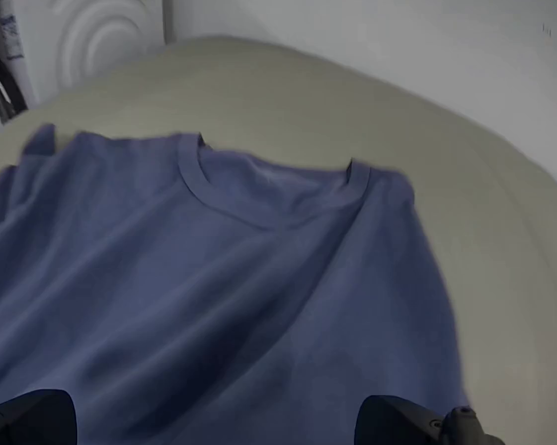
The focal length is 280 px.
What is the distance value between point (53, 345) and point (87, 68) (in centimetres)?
72.6

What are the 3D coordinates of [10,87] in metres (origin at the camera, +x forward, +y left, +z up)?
(0.377, 0.544, 0.336)

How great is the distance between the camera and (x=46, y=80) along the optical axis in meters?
0.432

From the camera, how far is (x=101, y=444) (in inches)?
3.17

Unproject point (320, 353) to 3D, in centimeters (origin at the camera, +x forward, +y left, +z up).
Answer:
(13.9, -2.5, -6.8)

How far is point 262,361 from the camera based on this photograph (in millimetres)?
128

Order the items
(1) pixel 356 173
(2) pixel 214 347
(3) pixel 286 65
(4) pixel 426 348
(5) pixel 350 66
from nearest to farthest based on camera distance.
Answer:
1. (2) pixel 214 347
2. (4) pixel 426 348
3. (1) pixel 356 173
4. (3) pixel 286 65
5. (5) pixel 350 66

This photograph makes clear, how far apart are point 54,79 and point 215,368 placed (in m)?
0.701

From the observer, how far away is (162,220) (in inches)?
7.30

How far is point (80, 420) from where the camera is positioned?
0.083m

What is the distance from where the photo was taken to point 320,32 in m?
0.804

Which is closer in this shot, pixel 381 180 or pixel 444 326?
pixel 444 326

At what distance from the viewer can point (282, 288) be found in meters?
0.162

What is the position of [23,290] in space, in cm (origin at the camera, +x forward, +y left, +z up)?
(12.4, 16.1, -3.8)

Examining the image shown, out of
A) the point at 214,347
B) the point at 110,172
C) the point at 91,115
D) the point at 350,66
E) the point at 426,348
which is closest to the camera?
the point at 214,347

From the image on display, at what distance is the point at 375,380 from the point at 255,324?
7.5 cm

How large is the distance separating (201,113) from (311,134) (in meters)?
0.132

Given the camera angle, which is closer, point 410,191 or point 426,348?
point 426,348

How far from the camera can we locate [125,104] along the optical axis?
0.329 m

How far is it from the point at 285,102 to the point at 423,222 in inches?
9.93

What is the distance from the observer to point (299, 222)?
20.3 cm

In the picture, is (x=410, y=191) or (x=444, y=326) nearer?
(x=444, y=326)

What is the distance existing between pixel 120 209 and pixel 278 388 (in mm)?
163
